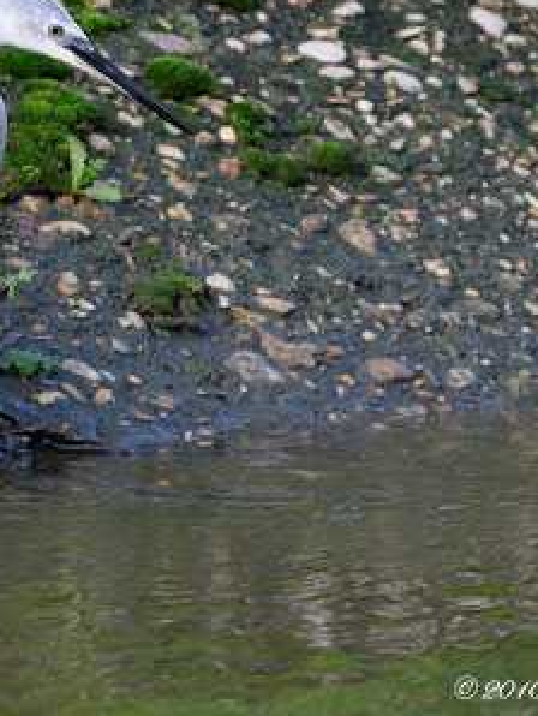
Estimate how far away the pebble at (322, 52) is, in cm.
1767.2
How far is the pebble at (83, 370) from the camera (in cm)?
1368.0
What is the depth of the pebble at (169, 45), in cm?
1735.9
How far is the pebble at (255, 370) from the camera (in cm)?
1417.2
